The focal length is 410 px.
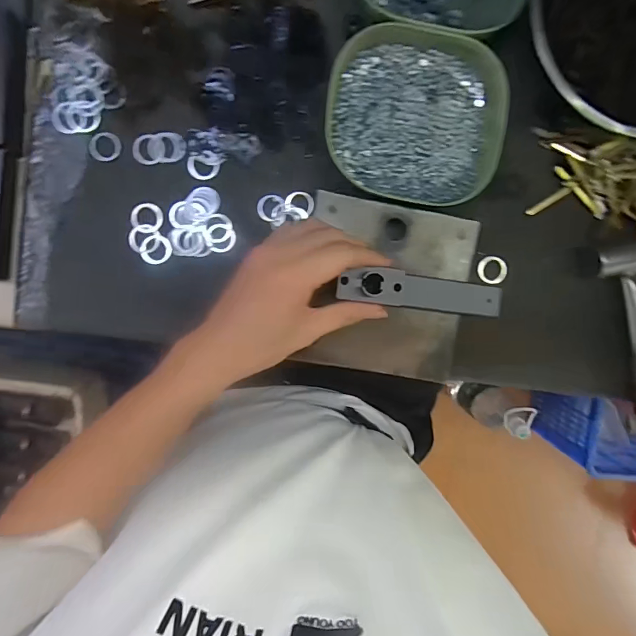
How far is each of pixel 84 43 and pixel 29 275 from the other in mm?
205

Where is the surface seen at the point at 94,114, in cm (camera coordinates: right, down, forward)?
(-19.4, -17.7, 35.8)

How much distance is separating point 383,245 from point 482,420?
2.722 feet

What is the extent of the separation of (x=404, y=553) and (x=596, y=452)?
0.92 meters

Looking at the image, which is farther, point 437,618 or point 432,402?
point 432,402

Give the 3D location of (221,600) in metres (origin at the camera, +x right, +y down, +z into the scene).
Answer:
(-0.055, 0.161, 0.235)

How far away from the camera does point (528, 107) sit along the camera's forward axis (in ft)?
1.24

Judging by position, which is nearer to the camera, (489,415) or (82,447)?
(82,447)

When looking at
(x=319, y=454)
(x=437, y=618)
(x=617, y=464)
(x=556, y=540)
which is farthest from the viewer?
(x=556, y=540)

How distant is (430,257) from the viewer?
36.6 centimetres

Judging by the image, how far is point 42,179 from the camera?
0.36 meters

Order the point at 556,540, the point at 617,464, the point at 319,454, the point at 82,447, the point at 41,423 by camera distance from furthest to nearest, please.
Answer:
the point at 556,540 > the point at 617,464 > the point at 41,423 > the point at 319,454 > the point at 82,447

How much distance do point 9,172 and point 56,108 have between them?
0.07m

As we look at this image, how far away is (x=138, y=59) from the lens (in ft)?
1.17

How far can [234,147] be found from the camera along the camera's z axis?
366mm

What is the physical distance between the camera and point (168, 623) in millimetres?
215

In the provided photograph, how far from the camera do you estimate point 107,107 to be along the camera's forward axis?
35.9 centimetres

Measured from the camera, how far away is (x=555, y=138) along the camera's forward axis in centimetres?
38.0

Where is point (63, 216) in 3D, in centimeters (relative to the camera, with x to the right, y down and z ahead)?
(-22.4, -8.9, 36.1)

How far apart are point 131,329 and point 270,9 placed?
12.01 inches

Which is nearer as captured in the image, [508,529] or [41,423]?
[41,423]

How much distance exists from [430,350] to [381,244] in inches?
4.26

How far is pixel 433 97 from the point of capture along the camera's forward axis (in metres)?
0.37
